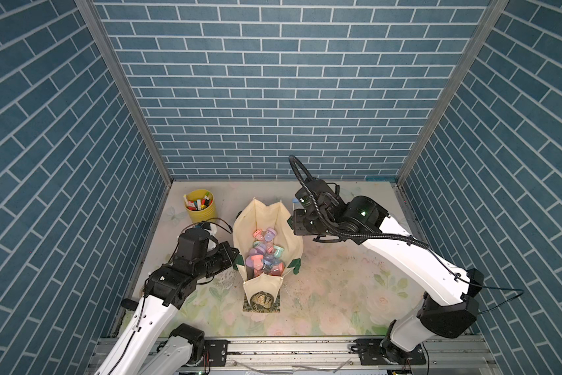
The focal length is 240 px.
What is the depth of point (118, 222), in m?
0.869
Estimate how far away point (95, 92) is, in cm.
76.3
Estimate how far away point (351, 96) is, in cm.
93.7
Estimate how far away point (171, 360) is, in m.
0.569
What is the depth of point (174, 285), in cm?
48.9
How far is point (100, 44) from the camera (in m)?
0.775
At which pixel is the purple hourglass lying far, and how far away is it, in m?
(269, 233), 0.952 m
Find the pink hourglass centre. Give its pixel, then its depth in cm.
(257, 233), 97.2 cm
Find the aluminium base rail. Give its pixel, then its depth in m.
(239, 367), 0.735 m
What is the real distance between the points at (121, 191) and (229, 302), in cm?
56.6
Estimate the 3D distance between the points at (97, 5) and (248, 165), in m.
0.741
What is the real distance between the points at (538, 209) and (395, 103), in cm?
56.9
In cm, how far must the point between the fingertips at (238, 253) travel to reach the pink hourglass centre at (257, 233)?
23.6
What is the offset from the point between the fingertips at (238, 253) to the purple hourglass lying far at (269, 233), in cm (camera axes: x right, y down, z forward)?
8.8, -3.2, 21.0
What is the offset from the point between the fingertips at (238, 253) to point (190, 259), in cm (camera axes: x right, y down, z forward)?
-7.4, -3.0, -20.8
